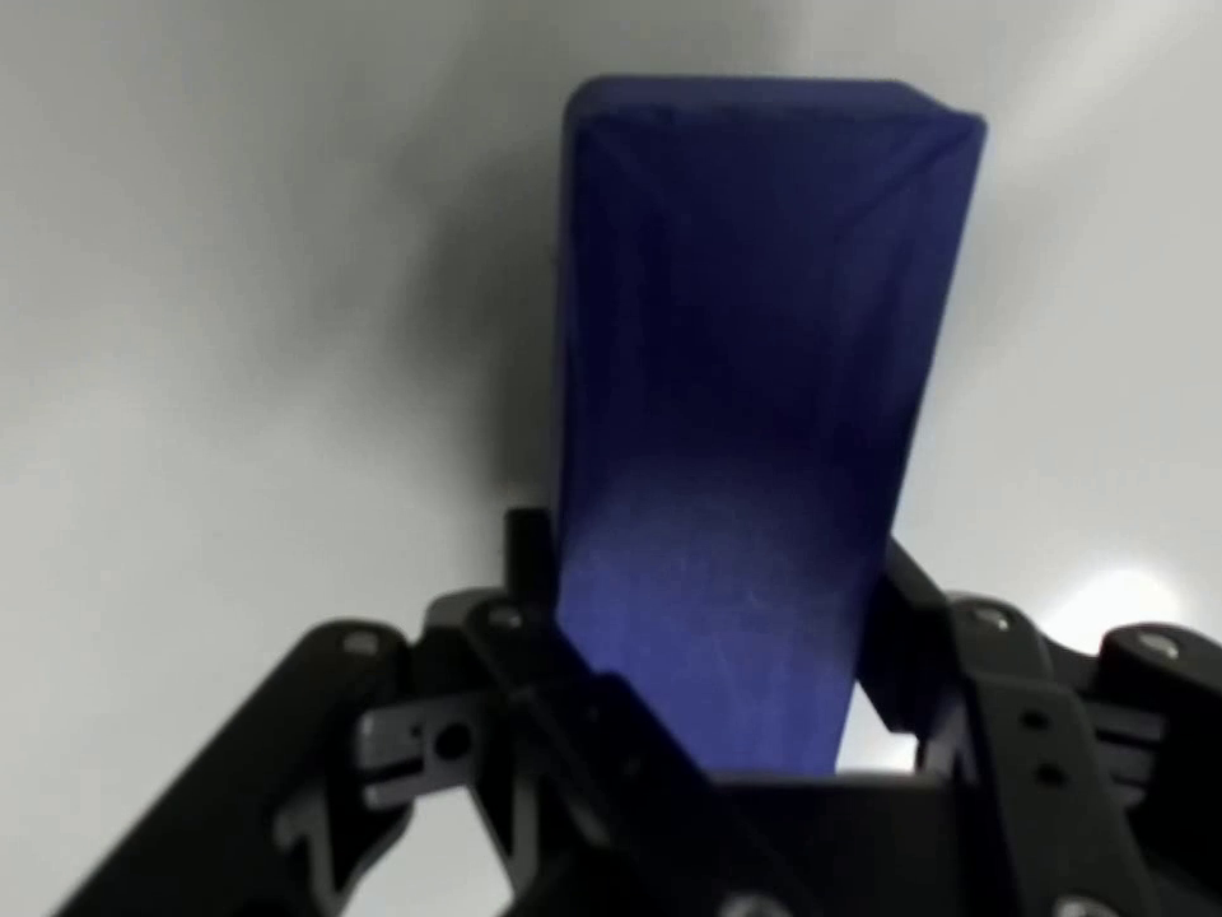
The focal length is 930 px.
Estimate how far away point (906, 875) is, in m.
0.084
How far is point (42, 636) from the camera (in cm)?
19.3
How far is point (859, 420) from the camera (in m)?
0.132
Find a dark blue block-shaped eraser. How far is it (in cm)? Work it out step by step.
Pixel: (770, 192)
Endpoints: (563, 418), (912, 430)
Apparent size = √((912 − 563)² + (430 − 418)²) = 349 px
Actual size ≈ 4.9 cm
Distance = focal length × actual size ÷ apparent size = 930 × 4.9 ÷ 349 = 13.1 cm
